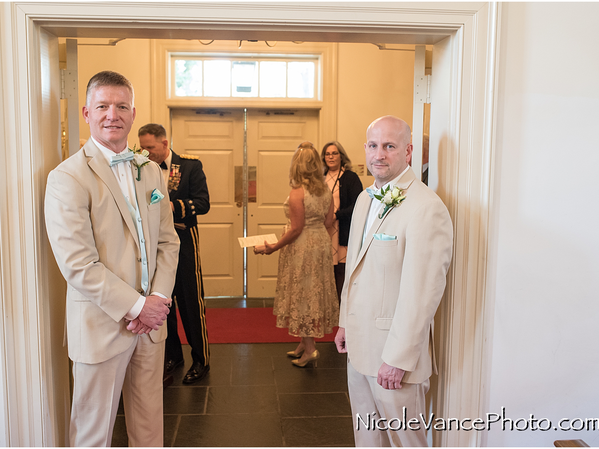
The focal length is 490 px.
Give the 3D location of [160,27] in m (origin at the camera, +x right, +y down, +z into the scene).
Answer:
(-0.55, -0.78, 1.93)

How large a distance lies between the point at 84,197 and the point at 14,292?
1.74 feet

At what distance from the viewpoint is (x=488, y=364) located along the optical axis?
2107mm

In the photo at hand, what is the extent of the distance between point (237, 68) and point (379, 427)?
4545 millimetres

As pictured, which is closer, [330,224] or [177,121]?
[330,224]

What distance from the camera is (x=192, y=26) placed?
194 cm

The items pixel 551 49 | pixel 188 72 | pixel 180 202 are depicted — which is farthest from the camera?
pixel 188 72

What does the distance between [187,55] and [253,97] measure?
0.87m

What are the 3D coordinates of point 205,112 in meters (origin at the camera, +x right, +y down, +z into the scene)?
(-1.10, -1.31, 5.69)

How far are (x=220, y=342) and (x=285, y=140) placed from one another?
2.57m

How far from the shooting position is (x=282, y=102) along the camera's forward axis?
5.63 m

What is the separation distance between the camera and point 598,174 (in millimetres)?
2075

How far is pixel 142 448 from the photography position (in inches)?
79.2

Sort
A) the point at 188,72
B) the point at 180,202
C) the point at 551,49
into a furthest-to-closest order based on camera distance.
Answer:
the point at 188,72, the point at 180,202, the point at 551,49

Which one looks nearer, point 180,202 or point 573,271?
point 573,271

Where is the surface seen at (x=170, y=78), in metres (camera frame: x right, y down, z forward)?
(-1.45, -1.65, 5.52)

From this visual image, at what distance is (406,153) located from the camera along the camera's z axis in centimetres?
197

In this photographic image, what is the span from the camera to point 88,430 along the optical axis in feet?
6.03

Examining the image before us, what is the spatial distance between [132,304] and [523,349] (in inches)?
64.0

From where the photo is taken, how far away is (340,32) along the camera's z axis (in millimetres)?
2012

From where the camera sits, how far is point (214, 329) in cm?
474

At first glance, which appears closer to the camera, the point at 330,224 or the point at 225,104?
the point at 330,224

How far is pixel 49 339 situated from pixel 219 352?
224 cm
